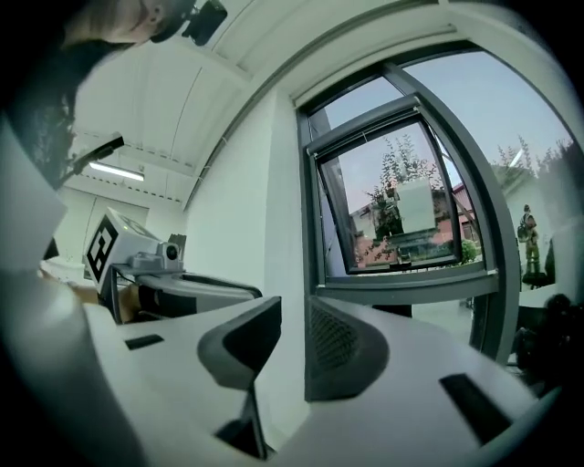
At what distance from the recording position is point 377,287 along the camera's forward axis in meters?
0.456

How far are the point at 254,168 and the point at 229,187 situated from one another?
34.8cm

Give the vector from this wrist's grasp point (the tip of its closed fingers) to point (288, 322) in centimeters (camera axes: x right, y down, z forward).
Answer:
(-0.9, 33.4, 41.4)

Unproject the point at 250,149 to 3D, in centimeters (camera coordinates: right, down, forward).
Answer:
(-28.9, -56.2, 84.6)

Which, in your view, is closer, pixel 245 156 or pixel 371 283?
pixel 371 283

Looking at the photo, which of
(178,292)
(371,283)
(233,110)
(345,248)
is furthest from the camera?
(233,110)

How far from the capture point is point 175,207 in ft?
10.305

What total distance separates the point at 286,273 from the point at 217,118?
2055mm

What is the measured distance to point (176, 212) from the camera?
3.133 metres

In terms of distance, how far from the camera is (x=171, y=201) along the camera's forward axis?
307.4 centimetres

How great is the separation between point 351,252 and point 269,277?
23.30 inches

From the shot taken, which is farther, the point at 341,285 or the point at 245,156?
the point at 245,156

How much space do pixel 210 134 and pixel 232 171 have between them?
1292mm

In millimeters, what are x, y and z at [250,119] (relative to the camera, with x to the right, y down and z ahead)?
(-402, -1061, 1081)

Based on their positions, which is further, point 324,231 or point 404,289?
point 324,231

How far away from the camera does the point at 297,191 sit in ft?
2.451

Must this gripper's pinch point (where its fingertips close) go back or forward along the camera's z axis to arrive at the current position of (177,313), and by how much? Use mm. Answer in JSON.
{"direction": "back", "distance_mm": 27}

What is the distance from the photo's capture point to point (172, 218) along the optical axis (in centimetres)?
301.9

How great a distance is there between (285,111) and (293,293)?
1205 mm

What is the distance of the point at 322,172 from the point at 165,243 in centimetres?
89.8

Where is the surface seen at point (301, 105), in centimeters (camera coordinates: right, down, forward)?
(7.5, -104.2, 91.0)

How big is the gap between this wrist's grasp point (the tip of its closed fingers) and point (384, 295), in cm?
52.0

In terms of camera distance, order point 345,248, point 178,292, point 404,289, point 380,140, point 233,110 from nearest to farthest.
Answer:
point 178,292 → point 404,289 → point 380,140 → point 345,248 → point 233,110

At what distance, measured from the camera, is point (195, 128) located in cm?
145.2

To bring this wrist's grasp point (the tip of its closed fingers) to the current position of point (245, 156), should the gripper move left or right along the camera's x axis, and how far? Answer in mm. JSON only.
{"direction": "left", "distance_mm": 329}

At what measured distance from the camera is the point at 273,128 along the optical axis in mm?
695

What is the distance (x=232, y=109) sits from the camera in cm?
117.2
